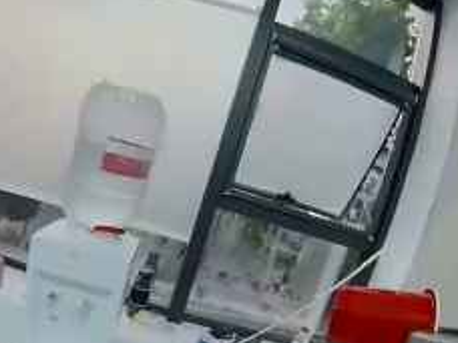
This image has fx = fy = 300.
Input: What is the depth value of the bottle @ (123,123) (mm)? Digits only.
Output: 815
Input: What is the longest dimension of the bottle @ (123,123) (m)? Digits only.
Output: 0.417
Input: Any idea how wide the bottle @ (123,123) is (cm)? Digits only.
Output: 22.9
